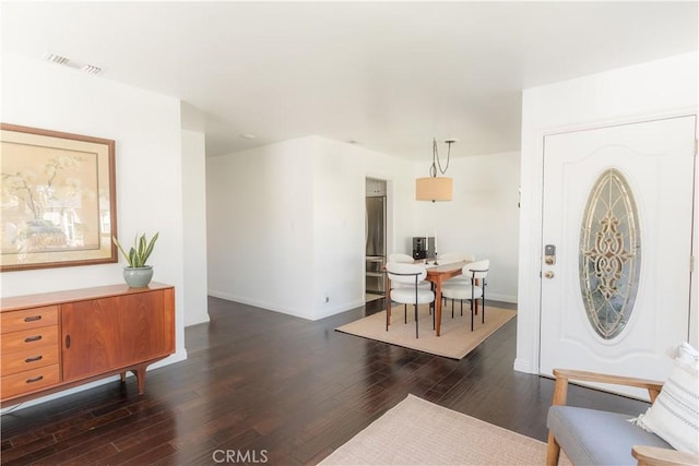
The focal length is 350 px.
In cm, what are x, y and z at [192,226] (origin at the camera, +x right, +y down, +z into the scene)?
(-208, -9, 465)

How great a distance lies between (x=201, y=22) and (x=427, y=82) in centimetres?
176

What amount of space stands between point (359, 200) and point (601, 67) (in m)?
3.47

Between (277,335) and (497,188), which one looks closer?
(277,335)

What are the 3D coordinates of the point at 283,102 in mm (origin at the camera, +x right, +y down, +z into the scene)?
(-642, -1273, 3410)

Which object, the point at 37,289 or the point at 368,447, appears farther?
the point at 37,289

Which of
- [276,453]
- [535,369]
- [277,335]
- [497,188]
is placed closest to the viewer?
[276,453]

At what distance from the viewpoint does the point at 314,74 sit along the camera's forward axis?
2.78 meters

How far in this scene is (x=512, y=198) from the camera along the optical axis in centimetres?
582

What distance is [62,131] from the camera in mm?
2656

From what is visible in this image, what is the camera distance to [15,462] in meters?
1.93

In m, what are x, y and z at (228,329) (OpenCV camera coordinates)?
(-1.49, 1.19, 4.34)

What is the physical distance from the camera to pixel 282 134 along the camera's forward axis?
184 inches

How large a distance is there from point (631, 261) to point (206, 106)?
13.0ft

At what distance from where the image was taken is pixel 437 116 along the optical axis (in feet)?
12.6

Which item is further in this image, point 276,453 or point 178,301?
point 178,301

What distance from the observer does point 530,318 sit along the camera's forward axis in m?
3.13

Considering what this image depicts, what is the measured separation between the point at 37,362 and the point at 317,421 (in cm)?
178

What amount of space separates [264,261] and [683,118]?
4.82 metres

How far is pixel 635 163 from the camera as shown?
2.67m

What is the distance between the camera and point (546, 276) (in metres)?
3.05

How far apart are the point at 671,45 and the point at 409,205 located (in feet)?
15.0

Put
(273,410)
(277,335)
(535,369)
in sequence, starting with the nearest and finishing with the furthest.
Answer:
1. (273,410)
2. (535,369)
3. (277,335)
